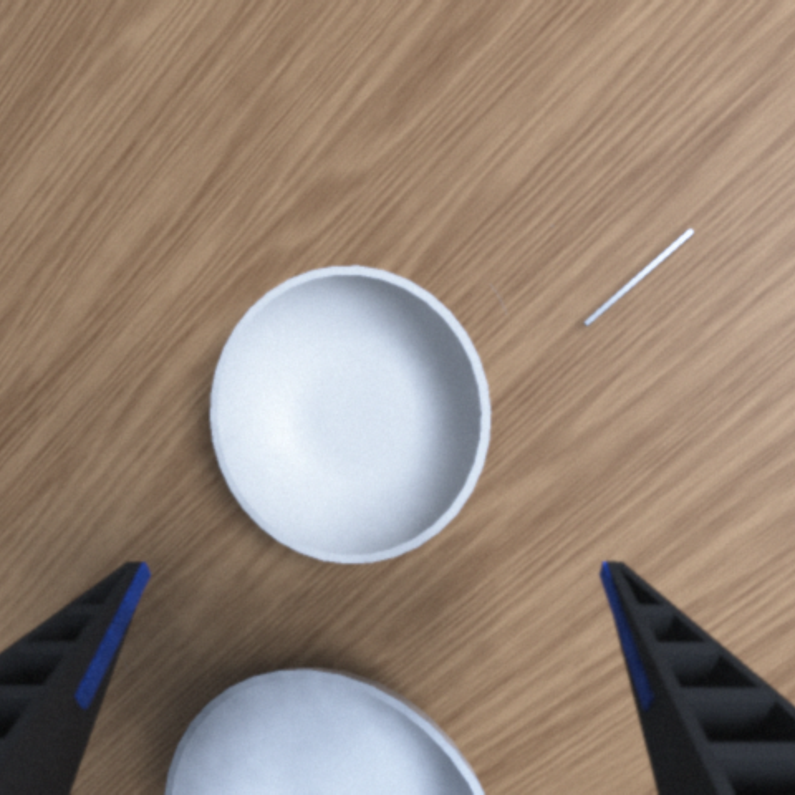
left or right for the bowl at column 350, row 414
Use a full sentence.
To bring the tool in line with the bowl at column 350, row 414, nudge it left.
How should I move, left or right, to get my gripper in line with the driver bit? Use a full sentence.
From the hand's current position, the driver bit is to the right.
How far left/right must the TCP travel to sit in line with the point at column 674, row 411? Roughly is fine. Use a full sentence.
The horizontal offset in the image from the tool tip to the point at column 674, row 411 is 4 inches to the right.
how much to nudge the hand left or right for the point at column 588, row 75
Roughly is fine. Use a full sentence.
I need to move sideways to line up with the point at column 588, row 75, and the move is 3 inches to the right.
